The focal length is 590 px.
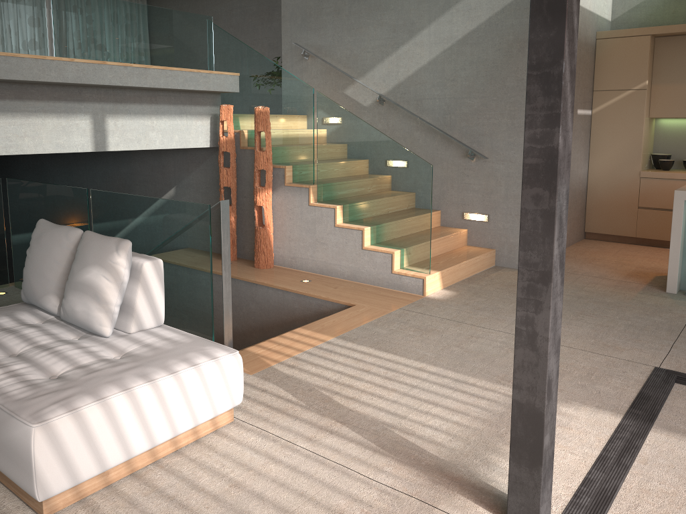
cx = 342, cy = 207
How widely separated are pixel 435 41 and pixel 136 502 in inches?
206

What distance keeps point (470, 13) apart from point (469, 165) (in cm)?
154

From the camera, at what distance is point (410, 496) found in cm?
234

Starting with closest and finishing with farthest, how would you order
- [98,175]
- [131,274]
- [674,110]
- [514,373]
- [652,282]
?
[514,373]
[131,274]
[652,282]
[674,110]
[98,175]

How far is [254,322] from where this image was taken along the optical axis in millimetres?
5597

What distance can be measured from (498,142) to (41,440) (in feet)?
16.1

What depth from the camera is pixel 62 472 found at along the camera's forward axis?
7.14 feet

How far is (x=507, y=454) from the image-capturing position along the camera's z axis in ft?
8.66

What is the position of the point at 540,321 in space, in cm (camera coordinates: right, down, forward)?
(67, 39, 202)

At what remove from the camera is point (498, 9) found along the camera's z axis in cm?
582

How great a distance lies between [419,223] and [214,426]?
109 inches

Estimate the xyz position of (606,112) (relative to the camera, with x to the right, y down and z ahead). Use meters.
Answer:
(3.21, -1.16, 7.22)

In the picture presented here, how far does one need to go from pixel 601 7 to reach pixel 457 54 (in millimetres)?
2431

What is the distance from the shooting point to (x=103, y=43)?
203 inches

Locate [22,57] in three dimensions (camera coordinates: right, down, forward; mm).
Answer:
(-2411, -1130, 4453)

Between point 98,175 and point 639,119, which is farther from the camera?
point 98,175

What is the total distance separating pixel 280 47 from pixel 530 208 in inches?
389

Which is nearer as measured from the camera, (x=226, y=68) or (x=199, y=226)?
(x=199, y=226)

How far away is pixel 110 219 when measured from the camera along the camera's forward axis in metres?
4.19

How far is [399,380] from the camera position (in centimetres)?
339

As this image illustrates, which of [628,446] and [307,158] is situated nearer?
[628,446]

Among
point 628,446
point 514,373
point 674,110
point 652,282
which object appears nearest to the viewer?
point 514,373

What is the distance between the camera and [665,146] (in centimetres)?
741
